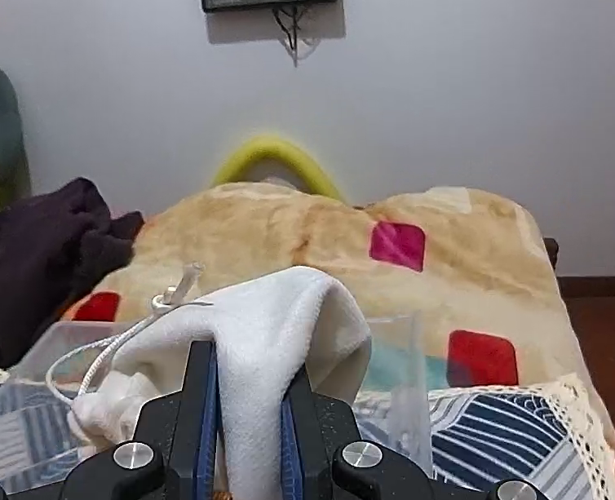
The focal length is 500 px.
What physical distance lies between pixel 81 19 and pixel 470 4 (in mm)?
1216

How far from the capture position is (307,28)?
1.371 metres

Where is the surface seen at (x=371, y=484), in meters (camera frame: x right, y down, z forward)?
(0.011, 0.037, 0.074)

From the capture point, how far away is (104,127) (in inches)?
61.20

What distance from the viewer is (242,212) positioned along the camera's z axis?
81.6 cm

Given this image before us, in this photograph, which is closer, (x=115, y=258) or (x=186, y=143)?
(x=115, y=258)

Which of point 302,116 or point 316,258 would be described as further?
point 302,116

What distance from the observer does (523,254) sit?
74.1cm

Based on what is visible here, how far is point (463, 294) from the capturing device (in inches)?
26.17

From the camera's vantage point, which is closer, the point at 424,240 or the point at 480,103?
the point at 424,240

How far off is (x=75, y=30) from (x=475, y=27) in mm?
1257

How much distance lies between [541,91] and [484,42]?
0.235 meters

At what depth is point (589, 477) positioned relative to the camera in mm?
239

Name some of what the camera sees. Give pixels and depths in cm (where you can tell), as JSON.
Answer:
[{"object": "blue patterned sheet", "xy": [497, 430], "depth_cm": 28.7}, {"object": "clear plastic box", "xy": [24, 413]}, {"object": "white drawstring pouch", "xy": [268, 347], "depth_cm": 11.6}, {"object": "dark garment", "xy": [40, 259], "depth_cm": 68.7}, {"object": "beige blanket", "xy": [335, 233], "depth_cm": 76.7}]

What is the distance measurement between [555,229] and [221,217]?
1.217 m

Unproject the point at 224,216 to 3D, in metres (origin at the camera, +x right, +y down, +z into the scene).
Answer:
(-0.134, -0.054, 0.813)

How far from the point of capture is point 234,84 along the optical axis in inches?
57.63

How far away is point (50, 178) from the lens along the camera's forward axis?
1.650 metres
